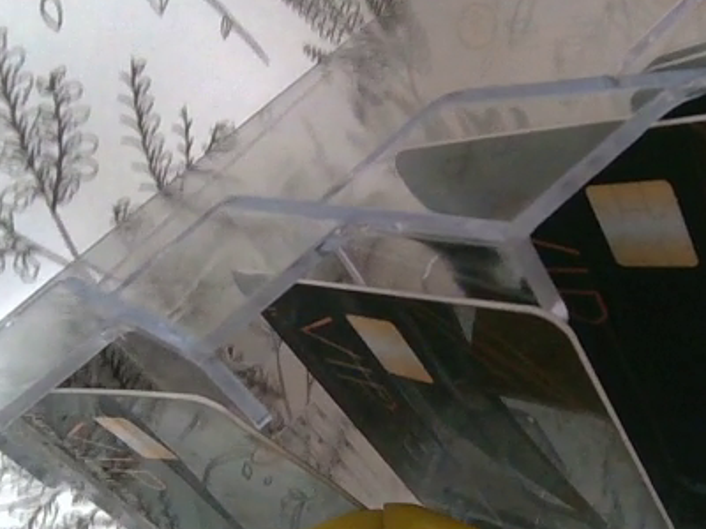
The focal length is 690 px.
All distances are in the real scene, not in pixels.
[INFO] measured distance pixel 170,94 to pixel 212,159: 0.012 m.
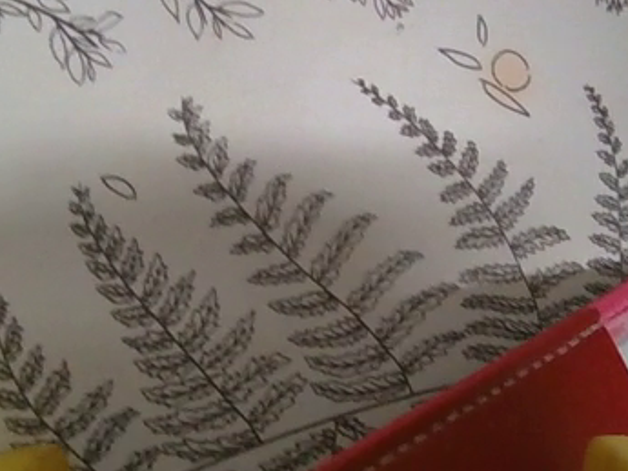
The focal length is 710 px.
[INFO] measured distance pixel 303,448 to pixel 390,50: 0.064 m.
